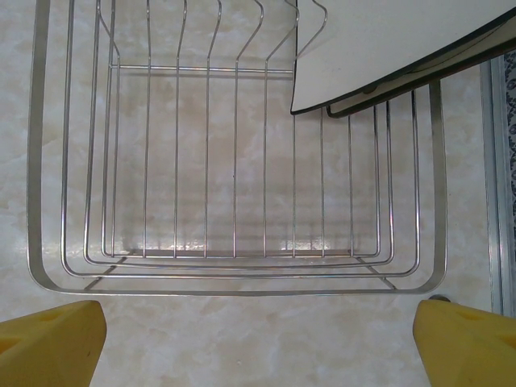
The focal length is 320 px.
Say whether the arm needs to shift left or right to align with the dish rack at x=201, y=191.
left
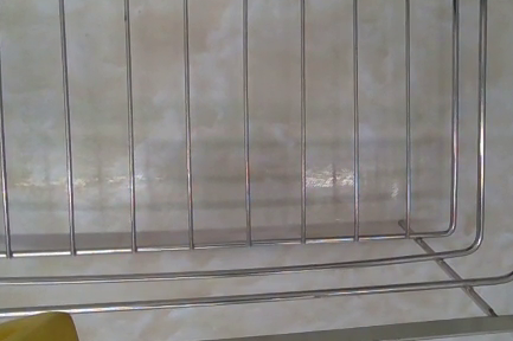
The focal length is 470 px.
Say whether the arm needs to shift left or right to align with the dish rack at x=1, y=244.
left
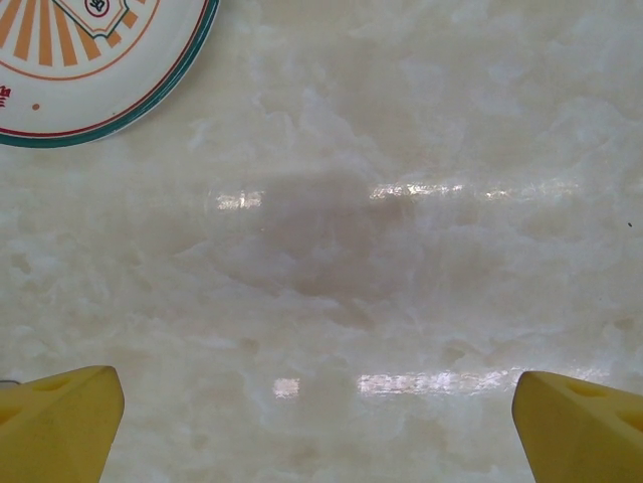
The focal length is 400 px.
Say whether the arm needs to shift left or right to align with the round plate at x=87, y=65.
left
